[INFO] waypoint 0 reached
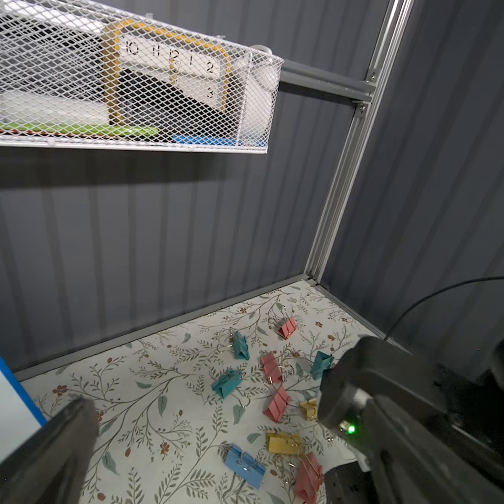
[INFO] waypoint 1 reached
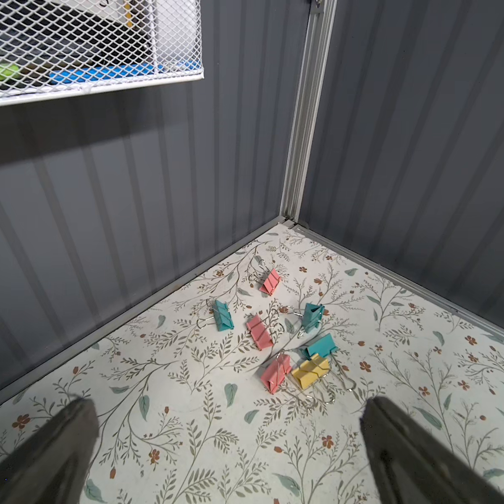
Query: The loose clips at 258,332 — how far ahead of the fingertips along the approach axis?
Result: Approx. 28.7 centimeters.
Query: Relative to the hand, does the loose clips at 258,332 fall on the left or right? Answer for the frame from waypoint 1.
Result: I'm going with right.
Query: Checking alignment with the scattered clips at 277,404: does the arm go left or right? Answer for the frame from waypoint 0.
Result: My answer: right.
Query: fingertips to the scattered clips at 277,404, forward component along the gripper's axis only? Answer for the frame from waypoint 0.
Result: Approx. 23.5 centimeters.
